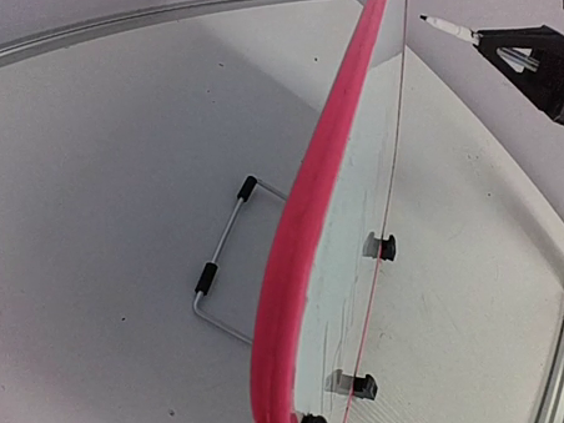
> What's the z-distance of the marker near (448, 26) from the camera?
304 millimeters, roughly.
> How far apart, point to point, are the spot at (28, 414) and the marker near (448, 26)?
Around 429 millimeters.
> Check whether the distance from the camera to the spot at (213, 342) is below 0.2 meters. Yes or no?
No.
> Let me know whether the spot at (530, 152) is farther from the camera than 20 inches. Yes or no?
Yes.
